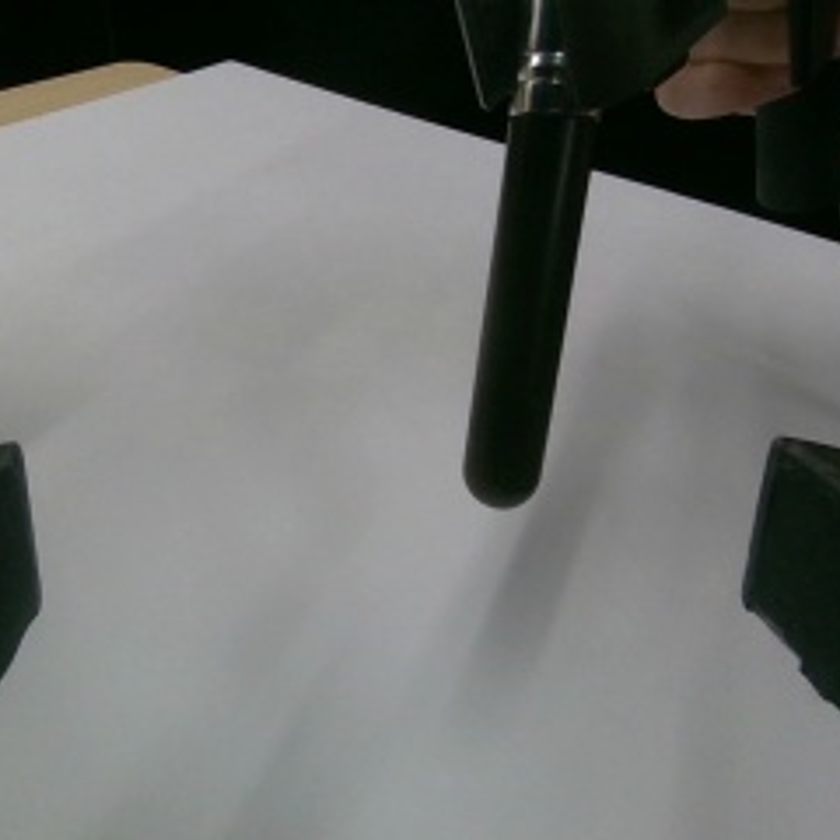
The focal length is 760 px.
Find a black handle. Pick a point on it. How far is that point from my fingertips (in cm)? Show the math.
Where the fingertips would meet: at (381, 470), depth ≈ 11.4 cm
Black handle: at (547, 145), depth ≈ 13.6 cm
Ahead = object depth − fingertip depth = 13.6 − 11.4 = 2.2 cm
Right of the fingertips ≈ 3.2 cm
Down from the fingertips ≈ -5.7 cm
Distance = √(ahead² + right² + down²) = √(2.2² + 3.2² + (-5.7)²) = 6.9 cm
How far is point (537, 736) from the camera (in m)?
0.19
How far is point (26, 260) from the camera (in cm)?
33.6
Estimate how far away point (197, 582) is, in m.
0.21
